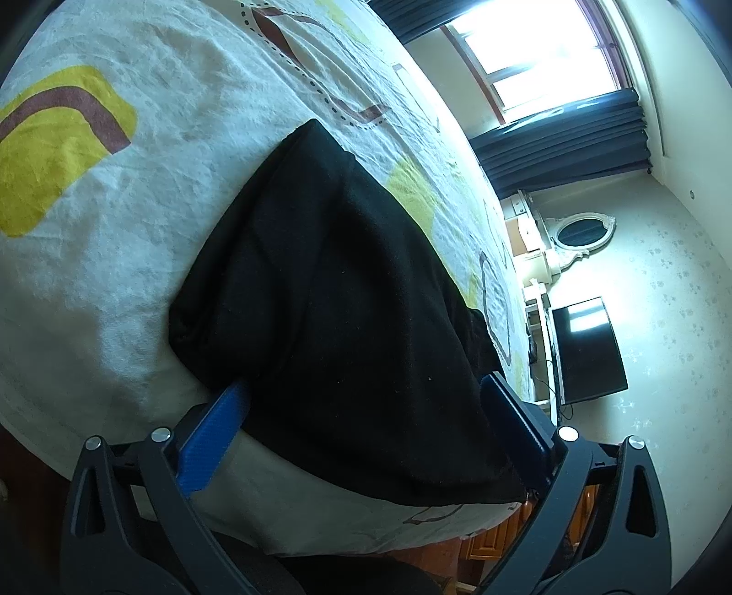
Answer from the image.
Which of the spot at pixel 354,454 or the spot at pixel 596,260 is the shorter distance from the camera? the spot at pixel 354,454
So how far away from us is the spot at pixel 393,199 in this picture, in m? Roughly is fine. 0.20 m
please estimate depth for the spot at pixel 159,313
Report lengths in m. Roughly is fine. 0.08 m
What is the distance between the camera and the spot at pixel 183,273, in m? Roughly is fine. 0.09 m
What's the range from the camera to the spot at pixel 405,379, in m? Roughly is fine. 0.14 m
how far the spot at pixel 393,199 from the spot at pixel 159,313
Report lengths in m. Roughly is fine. 0.17 m
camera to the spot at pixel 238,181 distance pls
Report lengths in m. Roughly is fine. 0.12 m
